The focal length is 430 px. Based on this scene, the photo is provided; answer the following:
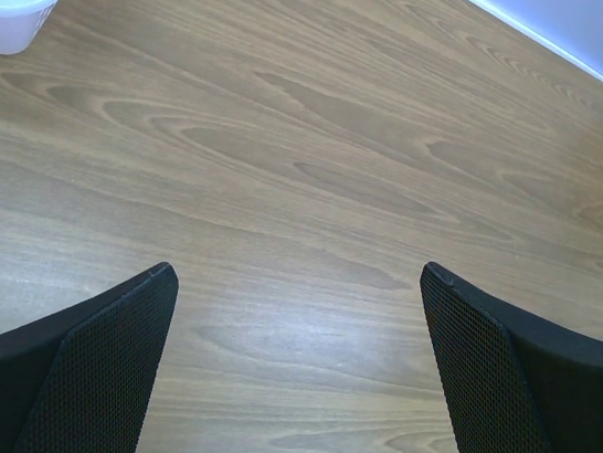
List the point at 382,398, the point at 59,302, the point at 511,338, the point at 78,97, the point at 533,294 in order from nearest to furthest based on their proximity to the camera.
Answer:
the point at 511,338, the point at 59,302, the point at 78,97, the point at 382,398, the point at 533,294

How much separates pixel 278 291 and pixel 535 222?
1.072 ft

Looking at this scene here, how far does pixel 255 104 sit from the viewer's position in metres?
0.368

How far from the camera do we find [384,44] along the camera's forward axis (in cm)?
45.3

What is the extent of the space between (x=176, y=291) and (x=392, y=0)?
448 millimetres

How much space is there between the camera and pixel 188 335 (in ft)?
0.986

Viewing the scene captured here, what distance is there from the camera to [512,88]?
1.742 ft

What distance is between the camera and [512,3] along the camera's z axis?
1.836ft

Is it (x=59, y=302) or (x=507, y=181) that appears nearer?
(x=59, y=302)

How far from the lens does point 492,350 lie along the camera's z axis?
0.295ft

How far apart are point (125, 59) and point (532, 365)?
13.56 inches

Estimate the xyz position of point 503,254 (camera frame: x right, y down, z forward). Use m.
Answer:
(0.214, 0.030, 0.451)

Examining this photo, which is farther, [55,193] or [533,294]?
[533,294]

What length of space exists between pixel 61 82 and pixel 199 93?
9.7 centimetres

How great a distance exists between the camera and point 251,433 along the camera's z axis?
0.302m

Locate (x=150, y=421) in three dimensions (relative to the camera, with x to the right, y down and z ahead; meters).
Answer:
(-0.096, 0.124, 0.279)

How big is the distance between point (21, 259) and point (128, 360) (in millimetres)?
203

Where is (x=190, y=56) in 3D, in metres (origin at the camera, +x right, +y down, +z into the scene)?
(-0.091, -0.139, 0.353)

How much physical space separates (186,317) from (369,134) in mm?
237

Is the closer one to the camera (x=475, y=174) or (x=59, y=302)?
(x=59, y=302)

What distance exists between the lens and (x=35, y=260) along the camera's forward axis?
0.274 metres

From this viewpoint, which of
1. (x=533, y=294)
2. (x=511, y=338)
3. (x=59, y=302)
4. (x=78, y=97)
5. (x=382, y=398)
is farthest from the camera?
(x=533, y=294)

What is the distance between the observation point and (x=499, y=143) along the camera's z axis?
49.3 centimetres
